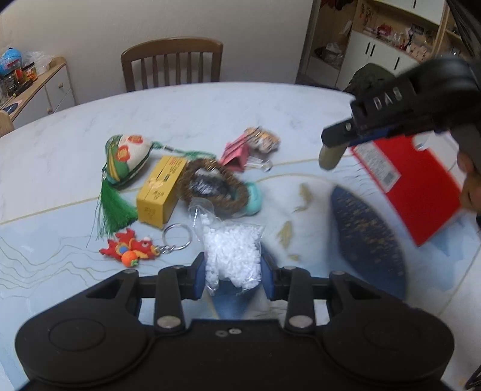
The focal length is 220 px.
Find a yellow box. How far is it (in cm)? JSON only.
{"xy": [157, 197], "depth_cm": 20.6}
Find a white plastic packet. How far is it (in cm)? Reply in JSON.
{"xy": [231, 243], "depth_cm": 14.4}
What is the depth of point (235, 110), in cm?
38.7
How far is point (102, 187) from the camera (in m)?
0.24
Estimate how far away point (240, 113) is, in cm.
38.1
